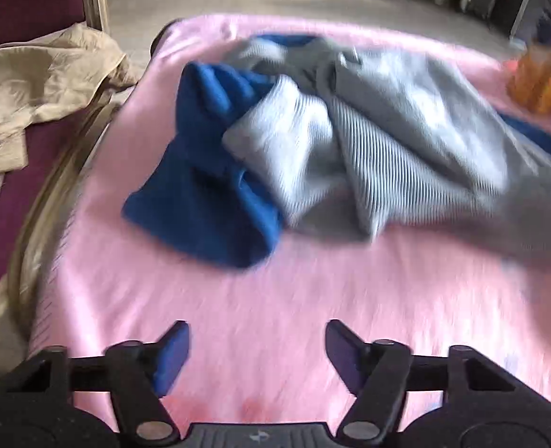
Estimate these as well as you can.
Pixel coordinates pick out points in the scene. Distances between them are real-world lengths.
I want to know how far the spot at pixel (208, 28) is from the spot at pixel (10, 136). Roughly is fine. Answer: ~0.38 metres
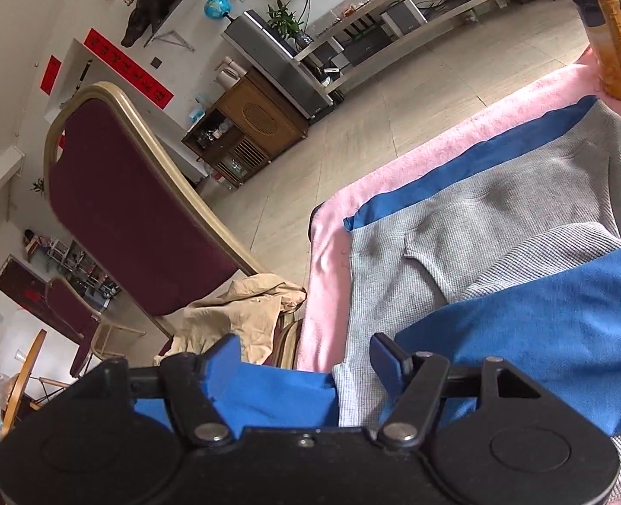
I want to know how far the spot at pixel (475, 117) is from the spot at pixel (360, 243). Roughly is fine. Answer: ~0.31 metres
